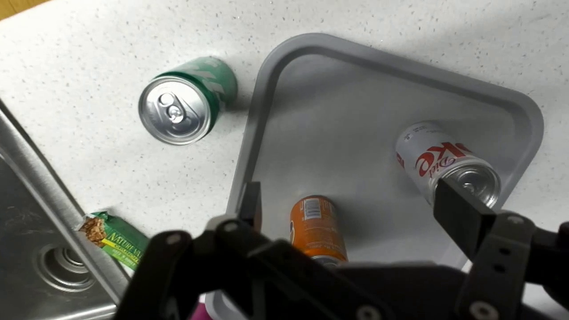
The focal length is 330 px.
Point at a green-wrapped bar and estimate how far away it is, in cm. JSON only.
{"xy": [117, 239], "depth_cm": 38.6}
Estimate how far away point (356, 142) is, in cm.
36.3
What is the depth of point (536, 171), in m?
0.377
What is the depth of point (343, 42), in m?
0.315
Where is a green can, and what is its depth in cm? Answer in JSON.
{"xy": [216, 80], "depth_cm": 26.8}
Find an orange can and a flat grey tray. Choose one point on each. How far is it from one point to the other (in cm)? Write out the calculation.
Orange can: pixel (316, 224), depth ≈ 34.2 cm
Flat grey tray: pixel (337, 89), depth ≈ 33.7 cm
Gap in the image plane ≈ 14.3 cm
Depth gap = 34.2 - 33.7 = 0.5 cm
Distance = sqrt(gap in the image plane^2 + depth gap^2) = sqrt(14.3^2 + 0.5^2) = 14.3 cm
